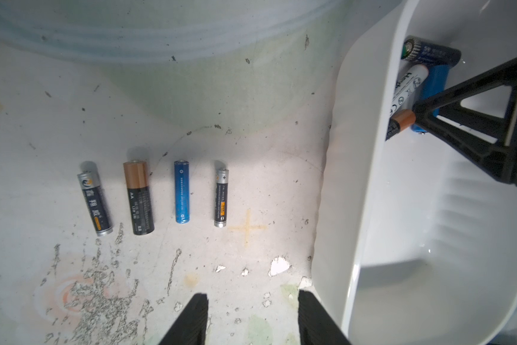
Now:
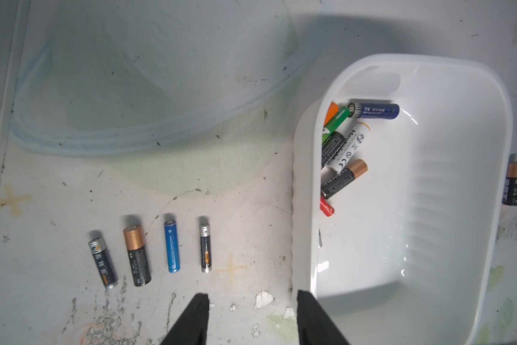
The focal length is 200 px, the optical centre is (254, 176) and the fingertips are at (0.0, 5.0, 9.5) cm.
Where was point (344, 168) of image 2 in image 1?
[389, 118]
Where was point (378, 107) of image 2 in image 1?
[438, 49]
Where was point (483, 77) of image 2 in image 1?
out of view
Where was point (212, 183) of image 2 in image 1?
[235, 120]
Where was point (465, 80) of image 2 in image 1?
out of view
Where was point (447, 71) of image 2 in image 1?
out of view
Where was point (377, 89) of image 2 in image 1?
[442, 25]
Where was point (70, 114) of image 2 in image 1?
out of view
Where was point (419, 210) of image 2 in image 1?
[458, 182]
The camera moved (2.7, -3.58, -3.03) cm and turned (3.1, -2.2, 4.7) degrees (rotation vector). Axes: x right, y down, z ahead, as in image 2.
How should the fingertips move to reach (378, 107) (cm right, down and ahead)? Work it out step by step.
Match in image 1: (438, 49)
Lens distortion: small
Corrected for the turn = (438, 49) rotated by (-3.1, 2.2, -4.7) degrees = (435, 45)
Shift in y = 45 − 107 = -62 px
Pixels from centre = 45 − 176 = -131 px
Depth = (focal length × move down − pixels from centre × move ahead) ÷ shift = (200 × (-3.58) − (-131) × (-3.03)) ÷ (-62) = (-716 − 396.93) ÷ (-62) = -1112.93 ÷ (-62) = 18.0 cm
Right of the camera ≈ 11.2 cm
Down from the camera ≈ -5.8 cm
Offset = (right, down, depth) − fingertips = (11.2, -5.8, 18.0) − (0.0, 5.0, 9.5) = (11.2, -10.8, 8.5) cm
Would the fingertips close on that exact spot? no
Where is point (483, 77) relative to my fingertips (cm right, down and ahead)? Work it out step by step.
Match in image 1: out of view, so can't triangulate
Depth by eye ≈ 13.9 cm
Right of the camera ≈ 15.9 cm
Down from the camera ≈ -6.5 cm
Offset = (right, down, depth) − fingertips = (15.9, -6.5, 13.9) − (0.0, 5.0, 9.5) = (15.9, -11.5, 4.4) cm
Would the fingertips close on that exact spot? no
